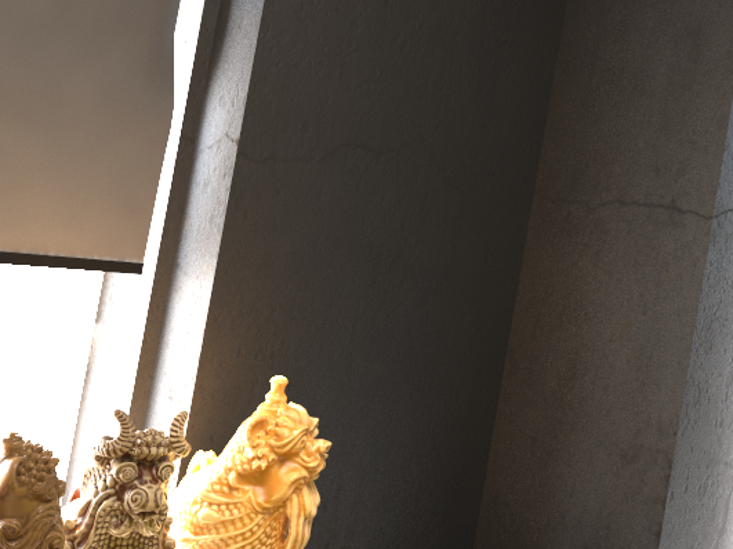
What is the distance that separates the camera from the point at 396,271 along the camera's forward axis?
3.55 metres

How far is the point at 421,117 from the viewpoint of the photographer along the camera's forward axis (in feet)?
11.5

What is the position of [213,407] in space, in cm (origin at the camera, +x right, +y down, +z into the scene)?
(-39, 34, 325)

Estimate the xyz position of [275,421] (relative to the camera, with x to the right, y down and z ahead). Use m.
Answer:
(-0.20, 0.33, 2.83)

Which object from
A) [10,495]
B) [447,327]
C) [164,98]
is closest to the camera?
[10,495]

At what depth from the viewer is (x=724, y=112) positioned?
329 cm

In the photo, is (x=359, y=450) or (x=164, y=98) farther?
(x=359, y=450)

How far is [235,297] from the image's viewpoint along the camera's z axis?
3.23 metres

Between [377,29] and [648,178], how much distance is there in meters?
0.89

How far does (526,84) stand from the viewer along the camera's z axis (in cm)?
373

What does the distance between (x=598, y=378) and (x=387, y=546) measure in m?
0.79

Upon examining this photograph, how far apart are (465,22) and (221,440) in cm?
136

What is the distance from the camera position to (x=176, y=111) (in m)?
3.31

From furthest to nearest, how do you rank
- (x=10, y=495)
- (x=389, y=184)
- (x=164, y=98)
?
(x=389, y=184) → (x=164, y=98) → (x=10, y=495)

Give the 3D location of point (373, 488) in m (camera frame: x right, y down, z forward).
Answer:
(0.02, 0.61, 3.65)

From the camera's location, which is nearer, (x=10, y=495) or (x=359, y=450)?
(x=10, y=495)

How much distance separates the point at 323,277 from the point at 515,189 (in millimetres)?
750

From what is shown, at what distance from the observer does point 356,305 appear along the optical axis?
3481 millimetres

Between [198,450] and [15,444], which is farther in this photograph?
[198,450]

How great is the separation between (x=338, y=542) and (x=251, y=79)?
4.46 feet

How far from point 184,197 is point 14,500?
1078 millimetres

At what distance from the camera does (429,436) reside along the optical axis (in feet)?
12.3

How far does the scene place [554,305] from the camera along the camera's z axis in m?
3.74
